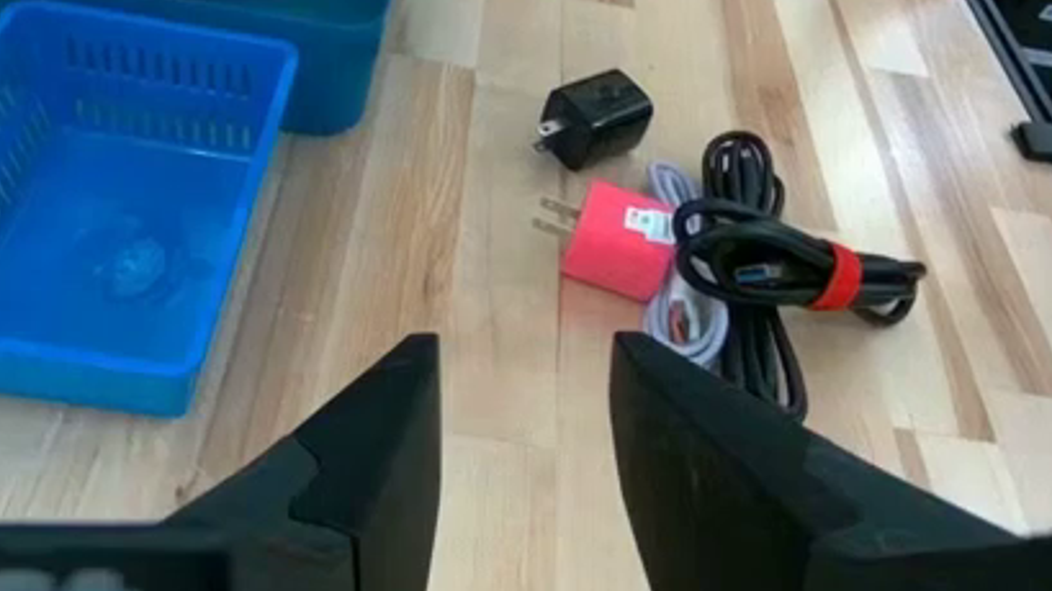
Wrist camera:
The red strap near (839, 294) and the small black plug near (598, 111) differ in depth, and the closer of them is the red strap.
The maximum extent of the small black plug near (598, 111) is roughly 5.4cm.
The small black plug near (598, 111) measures 3.7cm across.
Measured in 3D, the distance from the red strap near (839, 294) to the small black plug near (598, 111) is 12.5cm.
